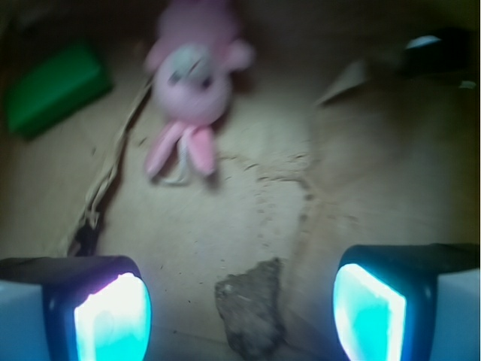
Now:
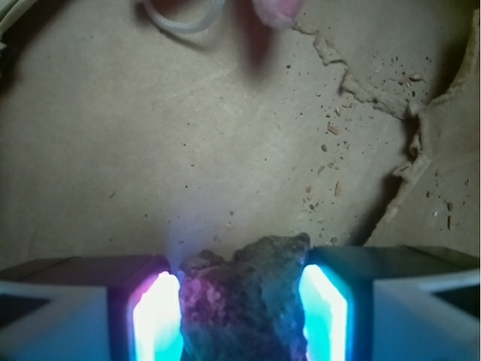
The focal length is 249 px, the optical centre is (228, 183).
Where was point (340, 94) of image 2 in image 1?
[260, 180]
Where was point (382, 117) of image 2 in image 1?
[287, 184]
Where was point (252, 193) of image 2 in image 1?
[230, 246]
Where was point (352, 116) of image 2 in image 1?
[271, 189]
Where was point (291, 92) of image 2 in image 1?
[234, 189]
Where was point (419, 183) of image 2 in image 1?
[321, 213]
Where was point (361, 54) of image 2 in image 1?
[265, 156]
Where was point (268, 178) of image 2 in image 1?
[236, 236]
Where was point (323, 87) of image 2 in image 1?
[250, 180]
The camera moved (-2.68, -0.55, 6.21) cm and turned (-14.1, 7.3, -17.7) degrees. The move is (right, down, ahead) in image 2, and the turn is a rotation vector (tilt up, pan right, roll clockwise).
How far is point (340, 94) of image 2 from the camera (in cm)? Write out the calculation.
Same point in image 1: (260, 180)
Lens distortion: small
Without the rotation = (260, 180) rotated by (14.1, -7.3, 17.7) degrees = (238, 124)
Shift in x = 238 - 340 = -102 px
Pixels from centre = 238 - 228 = 10 px
Depth = (focal length * move right - pixels from centre * move ahead) / shift = (249 * (-2.68) - 10 * 6.21) / (-102) = (-667.32 - 62.1) / (-102) = -729.42 / (-102) = 7.2 cm
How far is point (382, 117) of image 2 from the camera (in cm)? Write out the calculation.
Same point in image 1: (287, 184)
Lens distortion: too large to triangulate
Estimated depth ~ 7.0 cm
